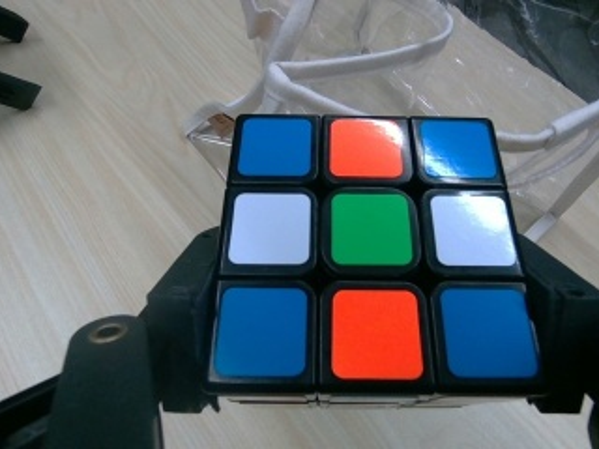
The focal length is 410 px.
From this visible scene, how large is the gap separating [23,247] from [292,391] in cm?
28.2

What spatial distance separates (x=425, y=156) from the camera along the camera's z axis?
8.7 cm

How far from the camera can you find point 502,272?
7.3 cm

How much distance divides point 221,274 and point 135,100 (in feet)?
1.08

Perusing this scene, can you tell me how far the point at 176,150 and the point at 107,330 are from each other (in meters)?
0.28

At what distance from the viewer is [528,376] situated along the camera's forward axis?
65 millimetres

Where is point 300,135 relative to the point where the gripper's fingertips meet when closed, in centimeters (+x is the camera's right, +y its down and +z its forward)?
(-1.5, -2.6, -2.1)

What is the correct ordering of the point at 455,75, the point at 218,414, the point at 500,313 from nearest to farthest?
the point at 500,313, the point at 218,414, the point at 455,75

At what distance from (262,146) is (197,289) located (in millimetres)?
35

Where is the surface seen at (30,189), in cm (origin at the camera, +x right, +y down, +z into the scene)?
(-19.4, -2.5, 30.4)

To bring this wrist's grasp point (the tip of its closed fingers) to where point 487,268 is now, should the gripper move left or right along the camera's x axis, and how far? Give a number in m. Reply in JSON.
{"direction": "right", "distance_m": 0.020}

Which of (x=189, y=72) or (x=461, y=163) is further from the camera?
(x=189, y=72)

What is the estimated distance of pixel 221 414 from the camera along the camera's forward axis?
0.765 ft

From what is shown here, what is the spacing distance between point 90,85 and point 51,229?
0.15m

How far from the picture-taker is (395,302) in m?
0.07

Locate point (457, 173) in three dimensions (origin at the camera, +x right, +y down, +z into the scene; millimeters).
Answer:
(34, -11, 84)

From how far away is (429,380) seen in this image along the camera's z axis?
6.5cm

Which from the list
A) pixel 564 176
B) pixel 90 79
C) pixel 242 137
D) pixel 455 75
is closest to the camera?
pixel 242 137

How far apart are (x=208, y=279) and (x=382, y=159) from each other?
43mm

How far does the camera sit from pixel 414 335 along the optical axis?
68 millimetres

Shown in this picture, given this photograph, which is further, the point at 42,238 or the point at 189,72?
the point at 189,72

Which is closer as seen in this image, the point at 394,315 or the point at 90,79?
the point at 394,315

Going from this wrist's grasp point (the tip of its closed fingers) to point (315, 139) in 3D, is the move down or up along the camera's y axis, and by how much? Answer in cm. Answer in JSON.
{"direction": "up", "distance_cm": 2.5}

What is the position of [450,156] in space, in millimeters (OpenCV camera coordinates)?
(33, -15, 86)

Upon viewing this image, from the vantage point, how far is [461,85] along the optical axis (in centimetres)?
39.9

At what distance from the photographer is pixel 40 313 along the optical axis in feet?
0.85

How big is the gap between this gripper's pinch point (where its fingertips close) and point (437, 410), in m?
0.18
